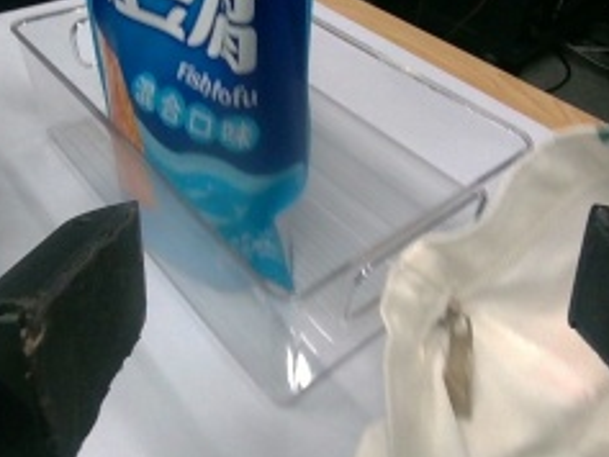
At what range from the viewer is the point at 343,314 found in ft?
0.728

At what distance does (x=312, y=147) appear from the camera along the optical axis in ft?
1.237

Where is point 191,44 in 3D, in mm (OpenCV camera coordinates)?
(-40, -66, 197)

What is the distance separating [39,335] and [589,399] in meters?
0.162

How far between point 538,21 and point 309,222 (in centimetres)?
166.3

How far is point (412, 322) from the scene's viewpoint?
164mm

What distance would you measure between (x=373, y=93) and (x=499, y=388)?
0.302 m

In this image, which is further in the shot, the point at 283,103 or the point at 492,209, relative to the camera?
the point at 283,103

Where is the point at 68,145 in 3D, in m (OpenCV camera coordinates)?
(-0.150, -0.053, 0.351)

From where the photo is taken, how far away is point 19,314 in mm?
63

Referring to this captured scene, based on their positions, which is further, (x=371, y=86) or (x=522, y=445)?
(x=371, y=86)

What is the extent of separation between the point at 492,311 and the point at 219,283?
0.110 m

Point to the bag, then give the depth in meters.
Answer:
[517,337], 0.181 meters

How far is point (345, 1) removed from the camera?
586mm

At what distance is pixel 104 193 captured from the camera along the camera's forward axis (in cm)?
32.2

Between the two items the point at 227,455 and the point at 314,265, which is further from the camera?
the point at 314,265

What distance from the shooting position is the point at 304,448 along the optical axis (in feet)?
0.760

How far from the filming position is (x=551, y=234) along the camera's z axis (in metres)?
0.178

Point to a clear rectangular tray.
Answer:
(427,160)
